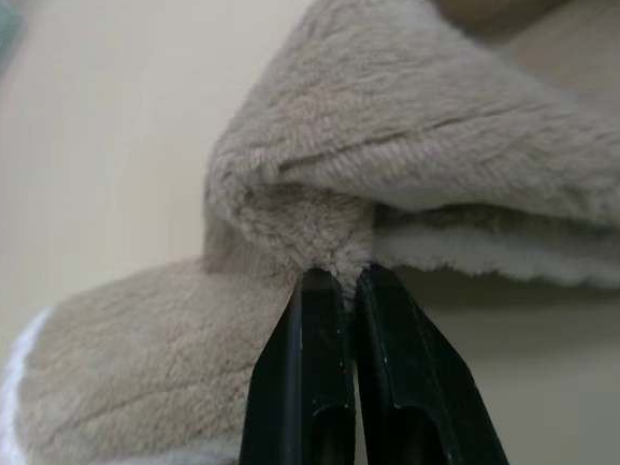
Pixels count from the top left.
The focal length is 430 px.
camera depth of the spot at pixel (317,157) = 81mm
camera-to-spot at pixel (203,372) distance = 92mm
camera-to-spot at pixel (393,31) distance = 85mm
the spot at pixel (94,420) to the spot at pixel (531,274) dist = 100mm
spatial distance the spot at pixel (317,157) to the spot at pixel (203,372) = 52mm
